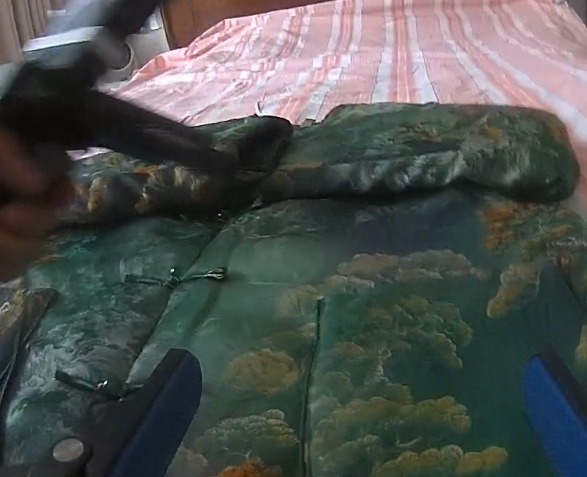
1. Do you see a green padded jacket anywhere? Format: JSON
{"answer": true}
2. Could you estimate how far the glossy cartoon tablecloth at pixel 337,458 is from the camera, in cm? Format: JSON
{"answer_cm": null}
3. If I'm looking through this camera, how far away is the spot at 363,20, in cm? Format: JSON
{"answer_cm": 153.2}
